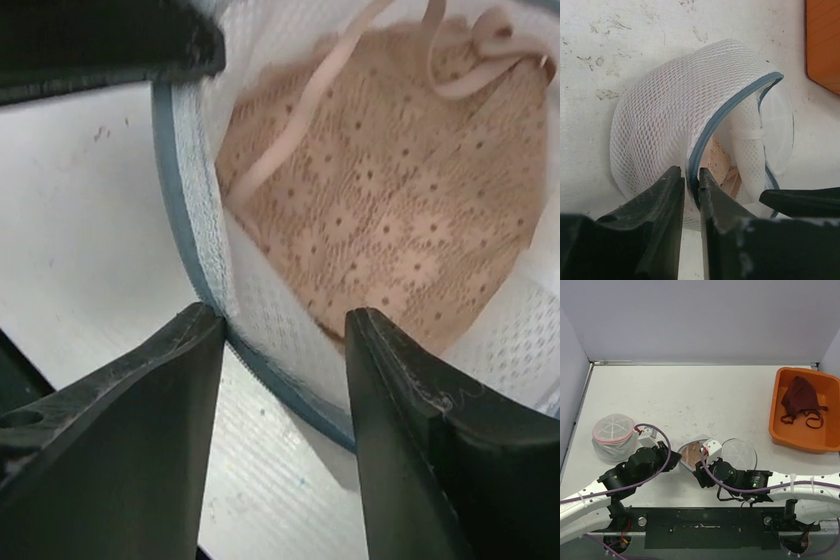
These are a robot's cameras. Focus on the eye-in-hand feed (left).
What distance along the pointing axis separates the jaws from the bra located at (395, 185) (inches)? 4 inches
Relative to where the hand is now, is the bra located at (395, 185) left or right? right
